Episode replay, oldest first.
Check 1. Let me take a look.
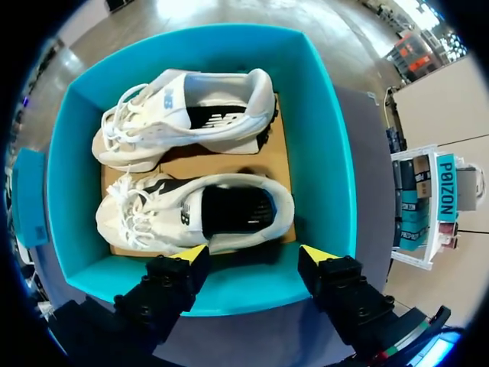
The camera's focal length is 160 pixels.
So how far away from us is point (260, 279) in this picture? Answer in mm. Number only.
150
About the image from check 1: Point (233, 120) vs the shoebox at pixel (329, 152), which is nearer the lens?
shoebox at pixel (329, 152)
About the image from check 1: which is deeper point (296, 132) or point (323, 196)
point (296, 132)
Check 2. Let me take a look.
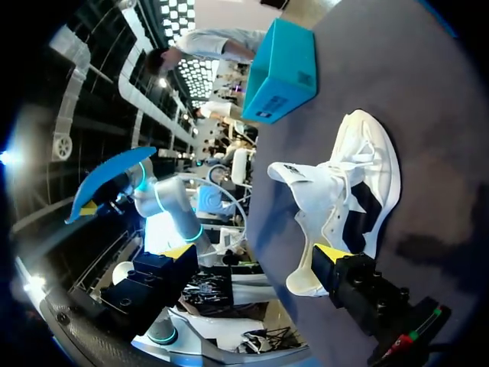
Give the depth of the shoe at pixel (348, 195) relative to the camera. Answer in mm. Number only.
157
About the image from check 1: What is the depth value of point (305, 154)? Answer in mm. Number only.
197
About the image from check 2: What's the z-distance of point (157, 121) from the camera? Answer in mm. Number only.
5655
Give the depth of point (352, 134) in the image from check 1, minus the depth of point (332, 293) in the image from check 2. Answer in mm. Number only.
223
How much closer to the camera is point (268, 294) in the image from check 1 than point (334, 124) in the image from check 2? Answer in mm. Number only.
180
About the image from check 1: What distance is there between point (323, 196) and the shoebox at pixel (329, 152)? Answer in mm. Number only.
50
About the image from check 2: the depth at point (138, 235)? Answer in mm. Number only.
5243
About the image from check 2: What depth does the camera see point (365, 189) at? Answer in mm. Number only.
165
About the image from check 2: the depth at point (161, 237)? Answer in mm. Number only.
1661
